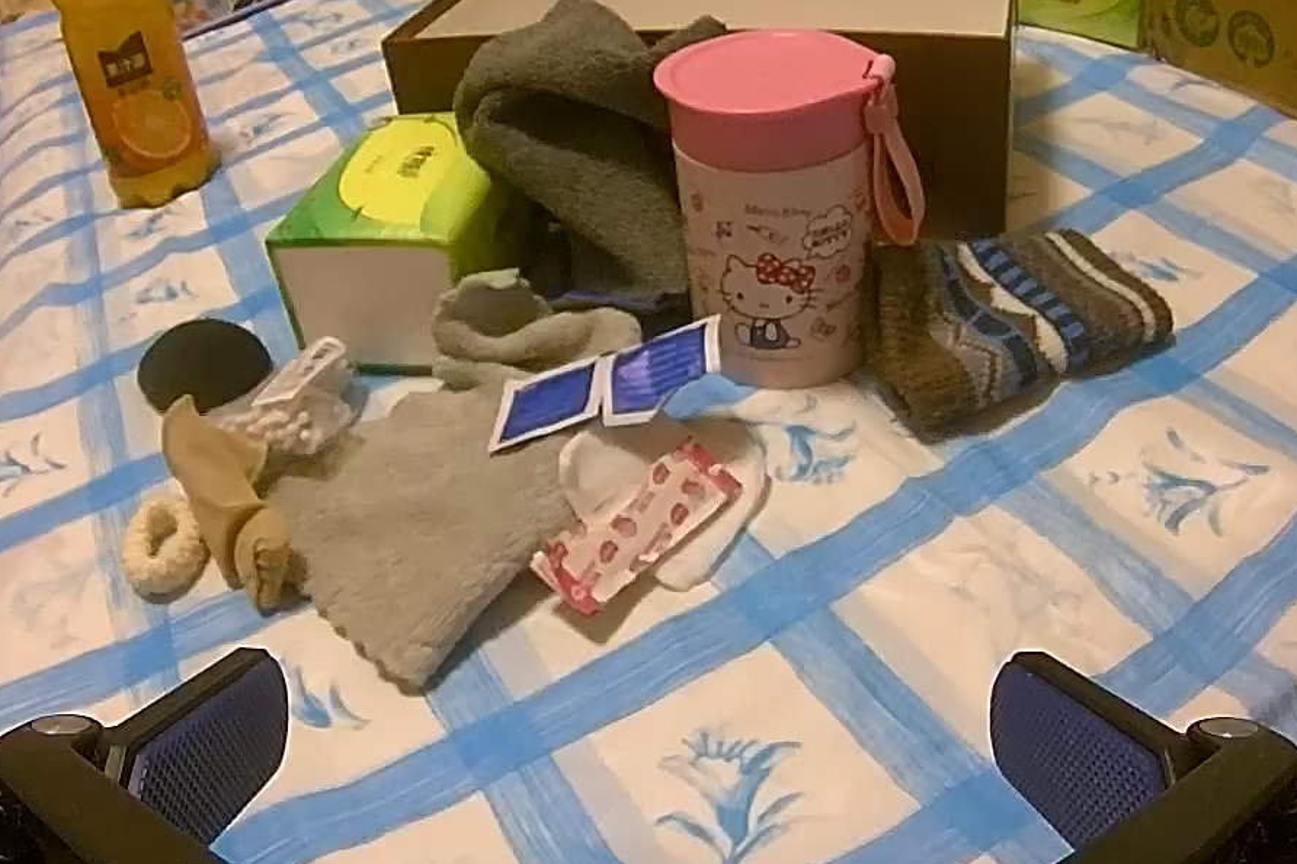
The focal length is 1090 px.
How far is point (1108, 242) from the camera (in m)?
0.533
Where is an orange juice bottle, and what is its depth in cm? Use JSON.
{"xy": [119, 34], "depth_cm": 67.8}
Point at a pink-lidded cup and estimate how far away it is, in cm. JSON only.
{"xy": [790, 157], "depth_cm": 41.6}
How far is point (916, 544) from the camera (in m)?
0.399
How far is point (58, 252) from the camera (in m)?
0.712
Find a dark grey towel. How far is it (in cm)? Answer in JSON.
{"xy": [556, 105], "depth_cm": 50.3}
